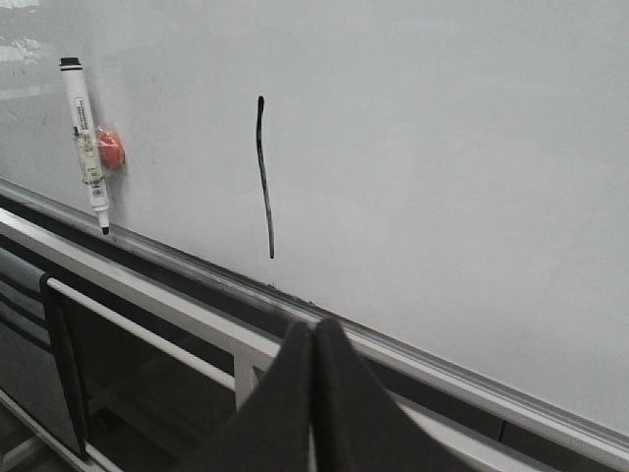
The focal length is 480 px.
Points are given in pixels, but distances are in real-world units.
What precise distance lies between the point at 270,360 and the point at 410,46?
23.9cm

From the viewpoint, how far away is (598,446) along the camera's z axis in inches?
9.37

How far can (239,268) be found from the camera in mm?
353

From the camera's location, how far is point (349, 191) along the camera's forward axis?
276 mm

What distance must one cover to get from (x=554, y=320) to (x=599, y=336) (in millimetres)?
19

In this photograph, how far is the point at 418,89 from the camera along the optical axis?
0.234m

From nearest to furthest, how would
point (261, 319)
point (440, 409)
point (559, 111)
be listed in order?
1. point (559, 111)
2. point (440, 409)
3. point (261, 319)

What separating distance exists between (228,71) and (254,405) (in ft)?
0.840

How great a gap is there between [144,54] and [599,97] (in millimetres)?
278

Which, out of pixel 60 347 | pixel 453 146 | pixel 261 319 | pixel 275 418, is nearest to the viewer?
pixel 275 418

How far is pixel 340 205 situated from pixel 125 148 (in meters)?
0.199

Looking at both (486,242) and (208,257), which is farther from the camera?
(208,257)

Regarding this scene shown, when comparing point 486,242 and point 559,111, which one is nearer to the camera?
point 559,111

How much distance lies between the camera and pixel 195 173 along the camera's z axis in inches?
13.58

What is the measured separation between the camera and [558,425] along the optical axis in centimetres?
25.0

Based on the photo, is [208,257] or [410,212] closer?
[410,212]

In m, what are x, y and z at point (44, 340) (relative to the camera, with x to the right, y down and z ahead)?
(-0.341, 0.143, 0.606)

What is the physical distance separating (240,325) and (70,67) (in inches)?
9.10

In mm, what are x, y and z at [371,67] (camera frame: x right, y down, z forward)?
(27, -80, 243)

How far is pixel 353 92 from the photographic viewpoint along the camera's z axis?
25.4 centimetres

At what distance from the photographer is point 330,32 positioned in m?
0.250

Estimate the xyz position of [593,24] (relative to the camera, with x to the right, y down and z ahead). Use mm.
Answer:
(106, -77, 186)

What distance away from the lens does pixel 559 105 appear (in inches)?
7.96
